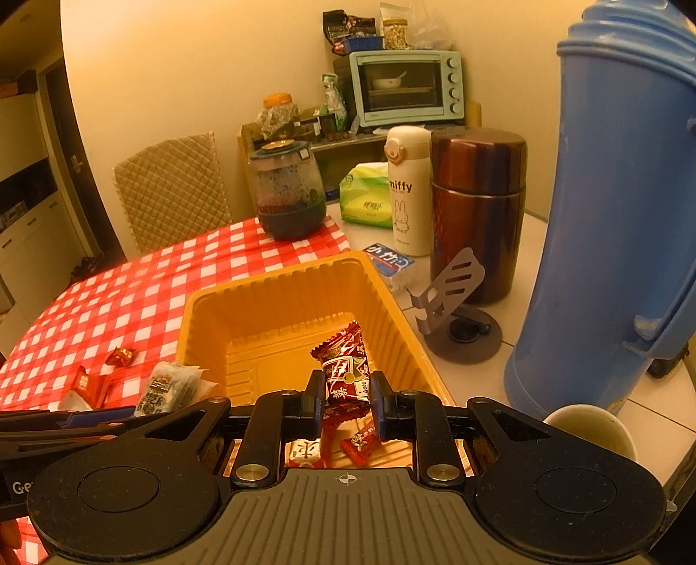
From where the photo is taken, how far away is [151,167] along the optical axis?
0.982 m

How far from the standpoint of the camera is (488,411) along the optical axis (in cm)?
8.1

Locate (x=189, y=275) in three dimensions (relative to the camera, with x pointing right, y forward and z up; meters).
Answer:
(-0.269, 0.511, 0.043)

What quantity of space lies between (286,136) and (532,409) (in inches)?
46.26

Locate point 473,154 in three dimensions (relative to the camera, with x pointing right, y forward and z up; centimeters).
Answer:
(12.5, 27.9, 14.4)

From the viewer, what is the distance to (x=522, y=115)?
837mm

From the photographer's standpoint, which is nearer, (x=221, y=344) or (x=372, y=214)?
(x=221, y=344)

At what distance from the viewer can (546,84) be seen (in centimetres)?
66.6

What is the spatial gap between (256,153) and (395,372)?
1.413 ft

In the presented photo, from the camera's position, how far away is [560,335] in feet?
0.640

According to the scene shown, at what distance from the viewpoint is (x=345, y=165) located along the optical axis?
137.3cm

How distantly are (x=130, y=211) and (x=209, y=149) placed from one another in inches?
15.29

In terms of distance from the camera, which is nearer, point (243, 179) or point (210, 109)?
point (210, 109)

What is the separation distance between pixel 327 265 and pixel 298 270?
1.31 inches

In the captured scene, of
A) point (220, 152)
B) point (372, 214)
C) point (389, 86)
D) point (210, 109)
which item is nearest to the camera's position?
point (372, 214)

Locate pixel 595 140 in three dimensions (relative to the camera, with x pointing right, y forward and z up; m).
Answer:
(0.132, 0.119, 0.085)

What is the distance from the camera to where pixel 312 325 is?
381 mm

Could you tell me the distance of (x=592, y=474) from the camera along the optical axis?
0.046 metres

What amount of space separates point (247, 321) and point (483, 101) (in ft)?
3.868

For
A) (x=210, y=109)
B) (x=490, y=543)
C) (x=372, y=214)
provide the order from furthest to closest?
(x=210, y=109)
(x=372, y=214)
(x=490, y=543)

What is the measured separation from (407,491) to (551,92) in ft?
3.513

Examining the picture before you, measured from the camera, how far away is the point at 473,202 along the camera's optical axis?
0.998 ft
